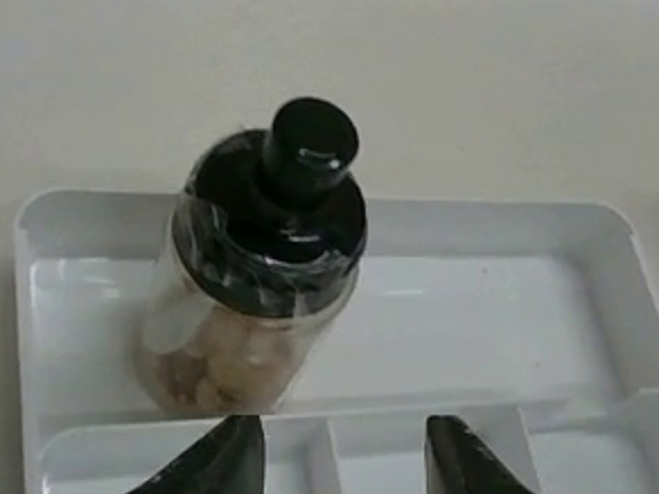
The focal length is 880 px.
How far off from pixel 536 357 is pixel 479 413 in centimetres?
7.0

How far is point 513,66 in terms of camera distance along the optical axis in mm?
511

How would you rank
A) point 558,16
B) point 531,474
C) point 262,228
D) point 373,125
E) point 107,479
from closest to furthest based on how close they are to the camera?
point 262,228 < point 107,479 < point 531,474 < point 373,125 < point 558,16

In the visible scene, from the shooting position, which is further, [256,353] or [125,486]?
[125,486]

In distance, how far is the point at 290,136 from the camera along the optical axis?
0.240m

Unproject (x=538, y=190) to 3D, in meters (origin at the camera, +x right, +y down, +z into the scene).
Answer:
(0.110, -0.029, 0.464)

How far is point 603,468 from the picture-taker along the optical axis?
1.230 feet

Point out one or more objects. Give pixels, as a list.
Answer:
- clear black-capped jar (256,269)

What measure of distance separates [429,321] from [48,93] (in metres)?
0.199

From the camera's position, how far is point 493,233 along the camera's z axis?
0.411m

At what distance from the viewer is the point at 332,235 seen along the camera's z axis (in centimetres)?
26.6

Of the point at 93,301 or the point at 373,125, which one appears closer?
the point at 93,301

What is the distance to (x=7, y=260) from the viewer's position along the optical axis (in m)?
0.355

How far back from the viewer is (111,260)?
36.4 centimetres

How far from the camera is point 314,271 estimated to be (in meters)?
0.260

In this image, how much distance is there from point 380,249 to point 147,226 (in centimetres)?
10.6

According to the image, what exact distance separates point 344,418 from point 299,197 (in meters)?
0.105

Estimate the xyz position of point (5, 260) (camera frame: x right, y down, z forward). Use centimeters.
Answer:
(-12.8, 0.6, 35.5)
